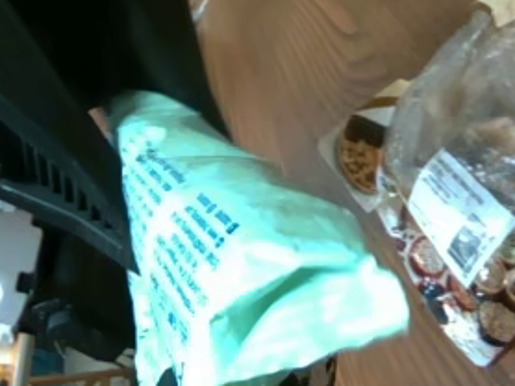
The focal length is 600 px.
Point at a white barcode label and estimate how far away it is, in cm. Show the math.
Position in the image: (465, 221)
Edge pixels: (417, 181), (492, 253)
Size in pixels = √((492 - 417)² + (253 - 181)²) = 104 px
Actual size ≈ 4.7 cm
Distance from the camera = focal length · actual size / size in pixels = 600 · 4.7 / 104 = 27.1 cm
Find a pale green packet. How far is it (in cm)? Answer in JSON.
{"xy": [263, 292], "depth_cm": 6.4}
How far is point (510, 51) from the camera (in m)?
0.259
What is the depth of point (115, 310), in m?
0.405
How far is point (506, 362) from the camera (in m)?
0.248
